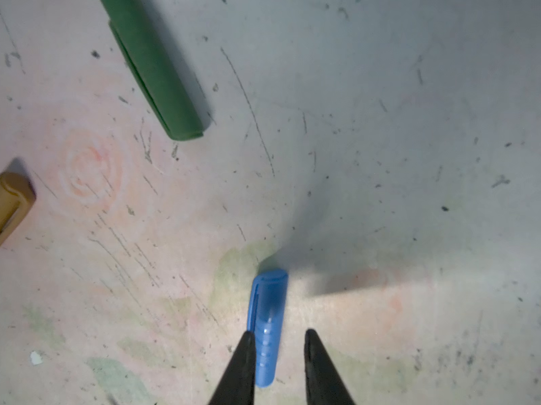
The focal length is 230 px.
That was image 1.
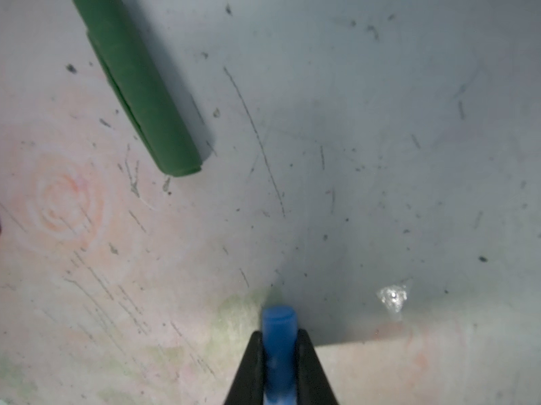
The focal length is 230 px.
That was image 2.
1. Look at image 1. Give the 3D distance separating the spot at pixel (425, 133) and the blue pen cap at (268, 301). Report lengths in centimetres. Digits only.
9.2
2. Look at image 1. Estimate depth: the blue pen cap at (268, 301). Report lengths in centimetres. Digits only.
10.5
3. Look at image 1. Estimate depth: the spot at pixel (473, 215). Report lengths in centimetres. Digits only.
8.8
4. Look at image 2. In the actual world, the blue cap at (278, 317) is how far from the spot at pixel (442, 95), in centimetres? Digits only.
8.7
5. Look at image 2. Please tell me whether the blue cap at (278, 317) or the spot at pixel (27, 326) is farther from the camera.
spot at pixel (27, 326)
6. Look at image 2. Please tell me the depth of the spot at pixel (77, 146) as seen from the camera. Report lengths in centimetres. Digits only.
9.3
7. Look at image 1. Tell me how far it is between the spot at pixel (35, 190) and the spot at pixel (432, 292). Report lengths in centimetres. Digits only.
20.4
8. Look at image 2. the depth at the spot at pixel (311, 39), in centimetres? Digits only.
7.2
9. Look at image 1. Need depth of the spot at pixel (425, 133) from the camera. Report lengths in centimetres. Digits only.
8.6
